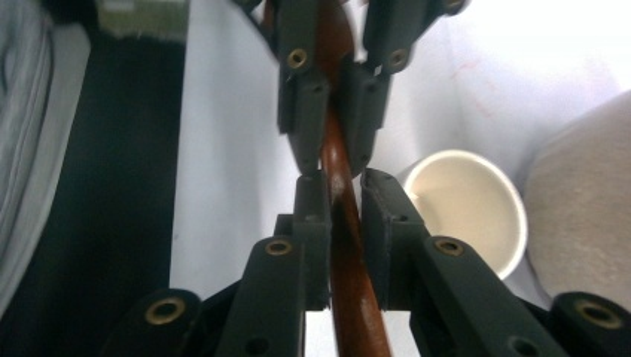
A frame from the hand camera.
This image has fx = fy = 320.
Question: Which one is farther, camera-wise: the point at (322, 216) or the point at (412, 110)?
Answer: point at (412, 110)

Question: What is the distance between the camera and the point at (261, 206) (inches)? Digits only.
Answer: 7.9

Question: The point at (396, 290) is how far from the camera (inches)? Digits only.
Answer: 3.0

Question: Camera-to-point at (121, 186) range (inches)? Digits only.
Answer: 9.3

